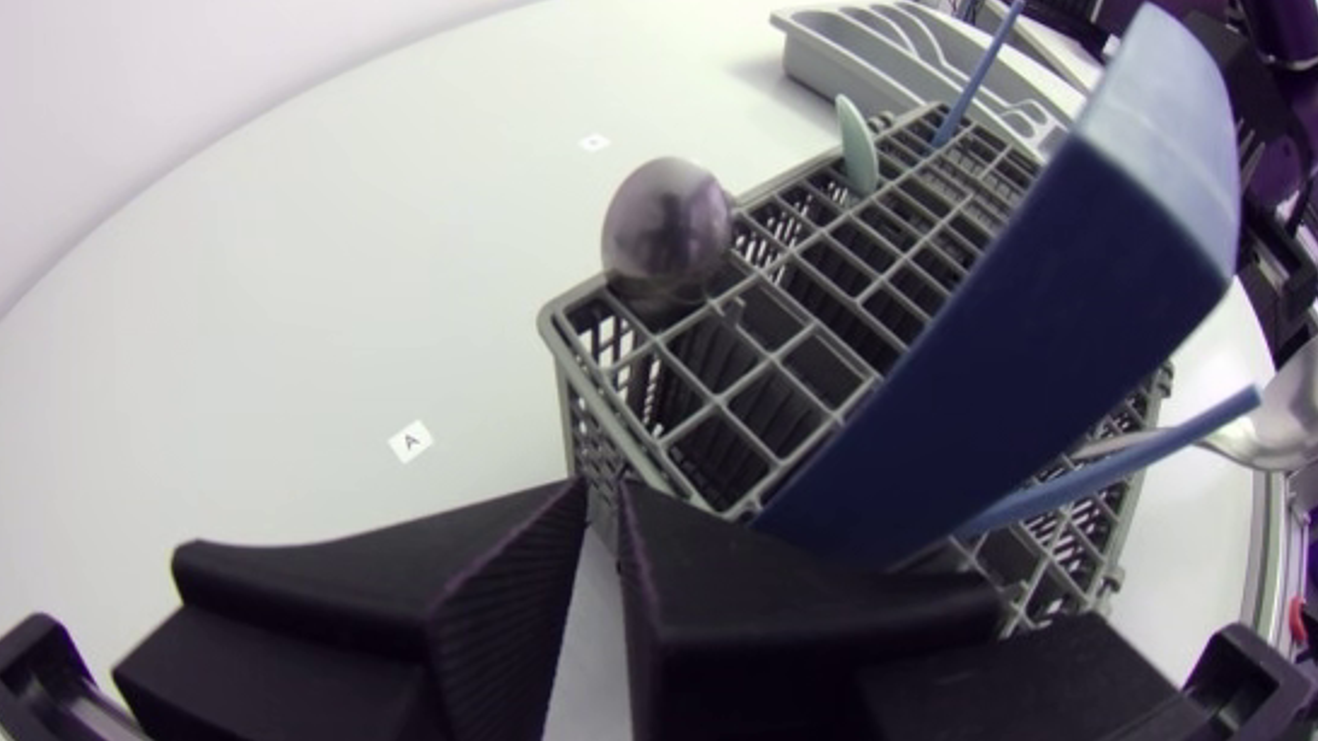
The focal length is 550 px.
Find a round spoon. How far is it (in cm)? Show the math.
Pixel: (667, 216)
Endpoints: (611, 197), (717, 268)
Span in the image = sqrt((717 - 611)**2 + (268 - 197)**2) = 128 px
Real span ~ 3.1 cm
Depth = focal length * real span / span in the image = 550 * 3.1 / 128 = 13.3 cm
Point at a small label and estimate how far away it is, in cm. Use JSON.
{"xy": [411, 440], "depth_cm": 22.5}
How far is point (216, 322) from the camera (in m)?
0.249
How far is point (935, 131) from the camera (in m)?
0.187
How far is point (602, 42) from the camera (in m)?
0.454
